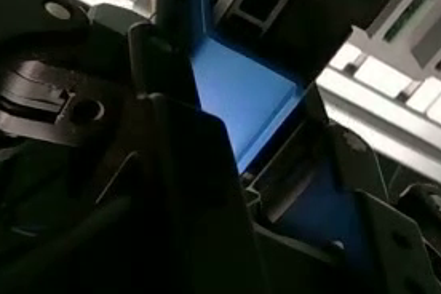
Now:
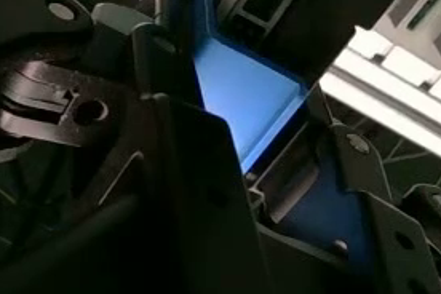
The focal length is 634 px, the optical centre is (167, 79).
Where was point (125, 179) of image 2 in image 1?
on the gripper
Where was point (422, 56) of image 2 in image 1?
[399, 67]
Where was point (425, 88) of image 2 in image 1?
[402, 100]
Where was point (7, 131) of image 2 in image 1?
on the gripper
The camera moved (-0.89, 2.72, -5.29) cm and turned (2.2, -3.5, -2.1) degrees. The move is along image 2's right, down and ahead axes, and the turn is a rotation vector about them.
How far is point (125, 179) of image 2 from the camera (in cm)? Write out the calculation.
In image 1: it moves with the camera, so can't triangulate
Estimated depth ≈ 9.6 cm
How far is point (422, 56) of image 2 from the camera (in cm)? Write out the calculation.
In image 1: (399, 67)
Lens distortion: small
Corrected for the turn = (399, 67) rotated by (-2.2, 3.5, 2.1) degrees = (444, 101)
Shift in y = 101 - 56 = 45 px
Pixels from centre = 101 - 79 = 22 px
Depth = (focal length * move down - pixels from centre * move ahead) / shift = (634 * 2.72 - 22 * (-5.29)) / 45 = (1724.48 - (-116.38)) / 45 = 1840.86 / 45 = 40.9 cm
